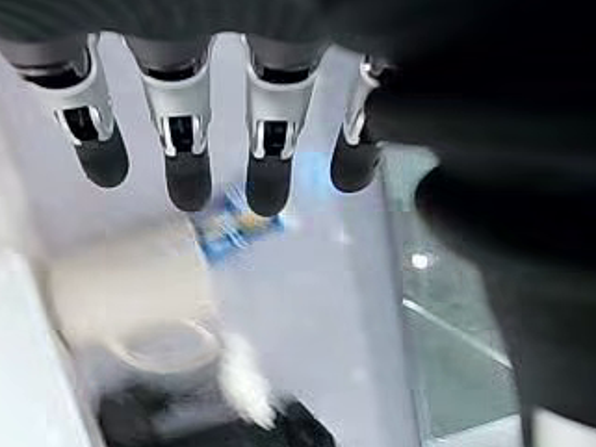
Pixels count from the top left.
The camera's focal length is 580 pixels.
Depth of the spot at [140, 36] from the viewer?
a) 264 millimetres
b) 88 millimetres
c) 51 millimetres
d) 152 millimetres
b)
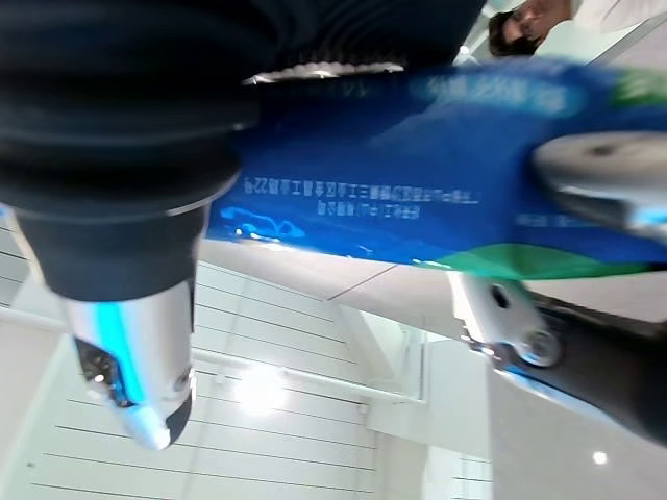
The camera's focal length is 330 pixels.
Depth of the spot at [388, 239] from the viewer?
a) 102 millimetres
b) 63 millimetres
a)
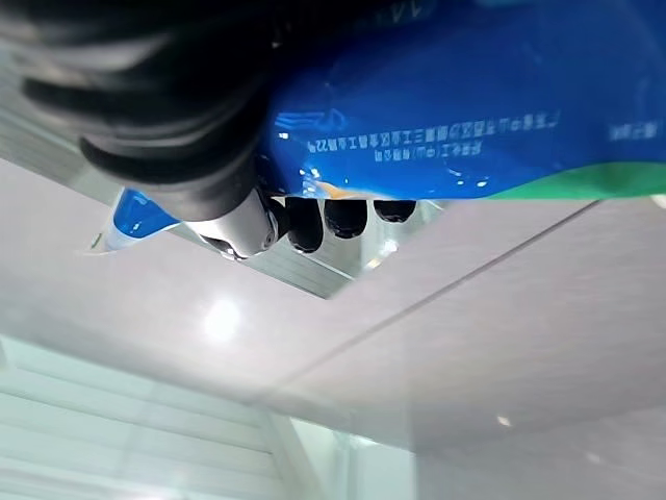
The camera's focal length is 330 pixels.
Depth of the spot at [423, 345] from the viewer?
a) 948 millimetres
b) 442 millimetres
a)
